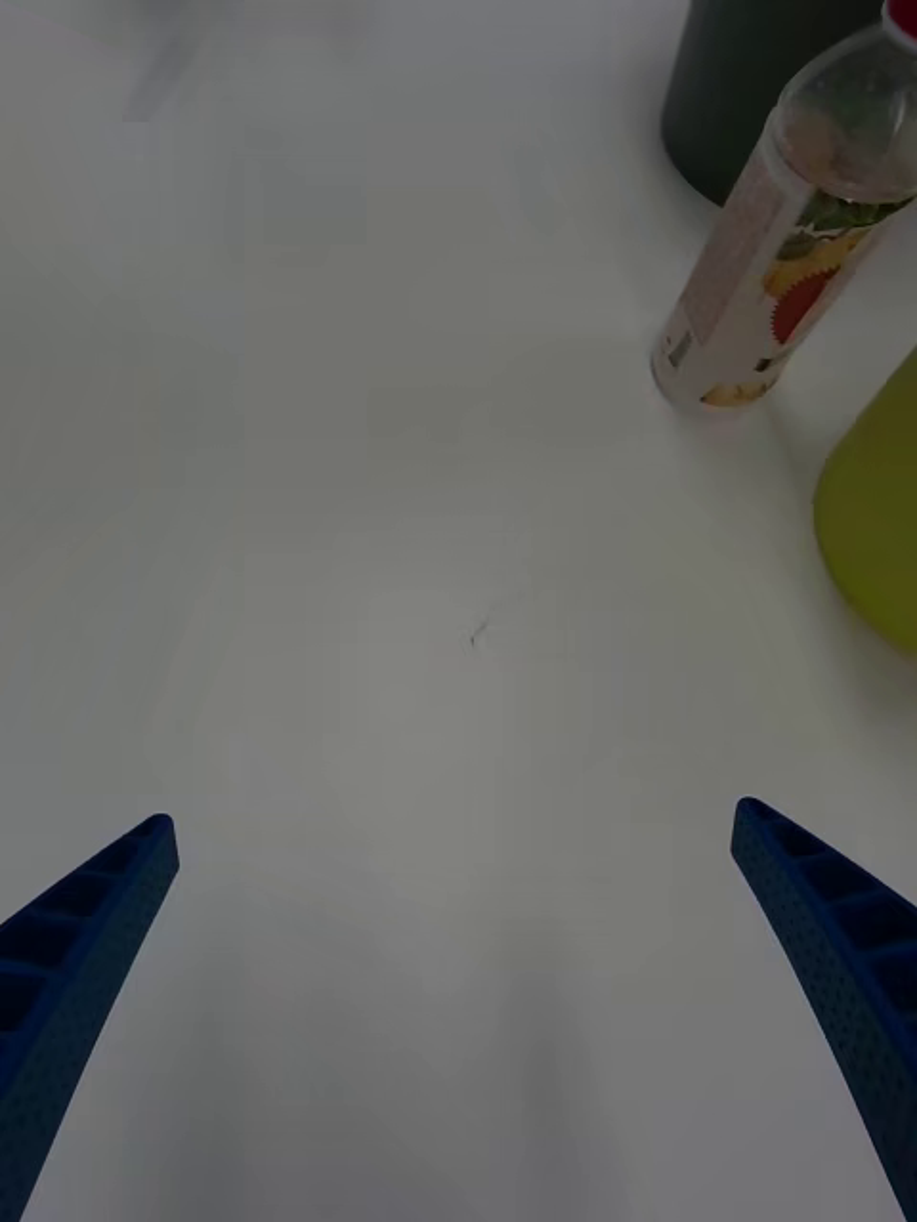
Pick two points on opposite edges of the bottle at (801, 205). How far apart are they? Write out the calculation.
Physical size ≈ 6.4 cm
Endpoints: (740, 175), (877, 244)
Apparent size = sqrt((877 - 740)^2 + (244 - 175)^2) = 153 px
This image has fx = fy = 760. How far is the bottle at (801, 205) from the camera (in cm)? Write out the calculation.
Depth = focal length * physical size / apparent size = 760 * 6.4 / 153 = 31.8 cm
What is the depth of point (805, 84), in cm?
28.0
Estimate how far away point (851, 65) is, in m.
0.267
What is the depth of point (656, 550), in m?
0.383
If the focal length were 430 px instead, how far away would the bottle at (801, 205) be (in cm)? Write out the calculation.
Depth = focal length * physical size / apparent size = 430 * 6.4 / 153 = 18.0 cm
